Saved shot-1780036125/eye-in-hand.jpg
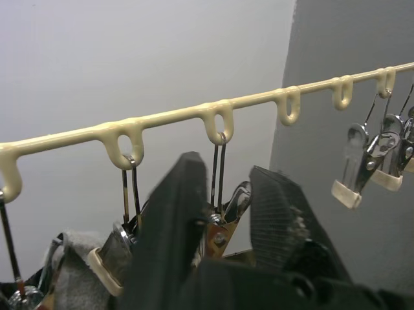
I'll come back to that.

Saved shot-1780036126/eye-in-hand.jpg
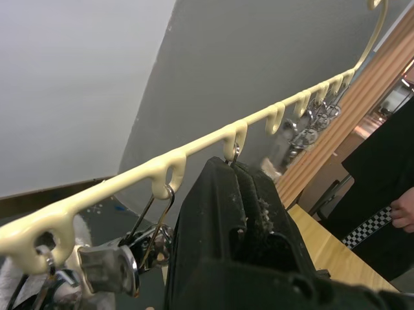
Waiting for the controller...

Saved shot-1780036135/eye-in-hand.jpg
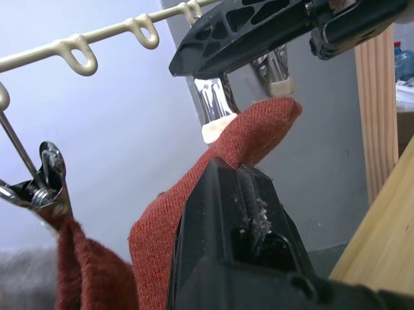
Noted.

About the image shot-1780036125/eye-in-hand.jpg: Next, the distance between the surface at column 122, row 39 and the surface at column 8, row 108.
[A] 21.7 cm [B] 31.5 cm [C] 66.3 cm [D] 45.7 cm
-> [B] 31.5 cm
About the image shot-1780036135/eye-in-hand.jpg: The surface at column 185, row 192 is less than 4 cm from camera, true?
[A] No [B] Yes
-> [A] No
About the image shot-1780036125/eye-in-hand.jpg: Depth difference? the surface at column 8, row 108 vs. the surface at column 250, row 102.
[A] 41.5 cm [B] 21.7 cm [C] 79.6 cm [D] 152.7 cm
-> [A] 41.5 cm
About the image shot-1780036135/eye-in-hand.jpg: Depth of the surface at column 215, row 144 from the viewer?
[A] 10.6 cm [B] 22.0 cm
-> [A] 10.6 cm
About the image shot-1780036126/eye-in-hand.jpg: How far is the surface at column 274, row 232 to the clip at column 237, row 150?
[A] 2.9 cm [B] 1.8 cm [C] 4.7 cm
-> [C] 4.7 cm
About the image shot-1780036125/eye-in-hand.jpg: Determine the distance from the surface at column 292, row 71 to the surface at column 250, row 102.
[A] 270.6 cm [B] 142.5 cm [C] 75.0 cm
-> [C] 75.0 cm
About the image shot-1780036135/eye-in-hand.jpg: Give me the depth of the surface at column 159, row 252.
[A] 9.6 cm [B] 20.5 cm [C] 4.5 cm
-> [A] 9.6 cm
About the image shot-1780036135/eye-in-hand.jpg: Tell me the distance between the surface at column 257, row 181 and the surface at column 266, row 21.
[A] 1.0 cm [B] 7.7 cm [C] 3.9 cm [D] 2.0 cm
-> [B] 7.7 cm
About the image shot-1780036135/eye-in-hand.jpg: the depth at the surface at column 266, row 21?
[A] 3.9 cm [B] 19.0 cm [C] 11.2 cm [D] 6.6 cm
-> [C] 11.2 cm
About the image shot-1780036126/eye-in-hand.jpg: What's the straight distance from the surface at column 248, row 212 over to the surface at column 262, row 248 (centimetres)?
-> 1.0 cm
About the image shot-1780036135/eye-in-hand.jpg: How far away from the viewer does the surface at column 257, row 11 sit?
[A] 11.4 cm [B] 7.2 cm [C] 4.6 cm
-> [A] 11.4 cm
